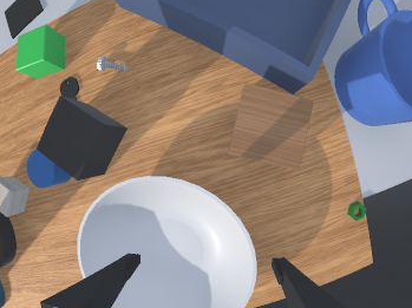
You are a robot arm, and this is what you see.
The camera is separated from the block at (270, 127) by 18.5 cm.
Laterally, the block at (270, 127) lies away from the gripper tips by 4.5 cm right.
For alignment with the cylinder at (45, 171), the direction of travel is left.
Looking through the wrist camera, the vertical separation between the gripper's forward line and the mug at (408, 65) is 15.3 cm up.
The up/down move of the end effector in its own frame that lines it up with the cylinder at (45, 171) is 4.8 cm up.
